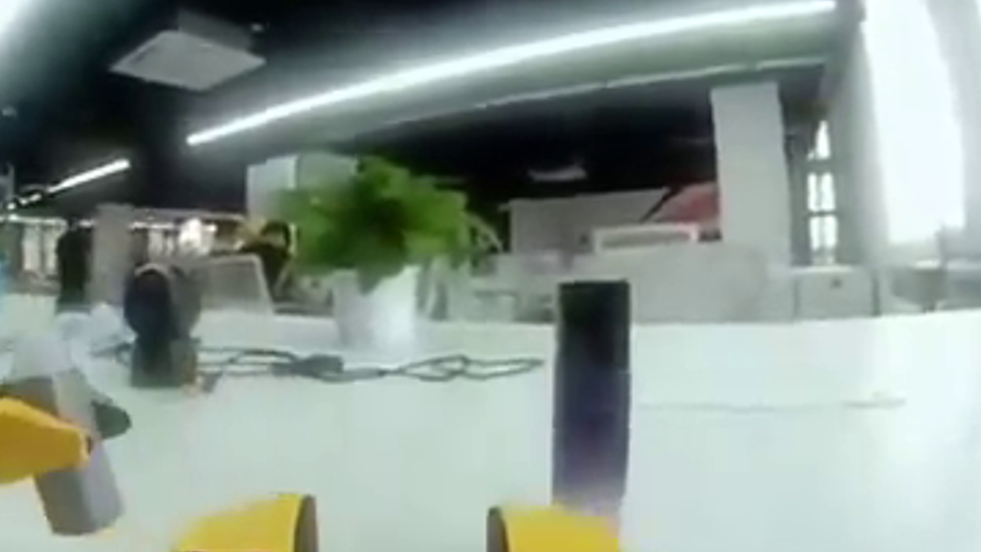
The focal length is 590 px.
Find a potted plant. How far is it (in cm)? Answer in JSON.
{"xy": [377, 223], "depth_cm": 91.7}
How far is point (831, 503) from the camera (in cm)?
22.0
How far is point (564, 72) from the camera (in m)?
4.59
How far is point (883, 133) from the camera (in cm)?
295.2
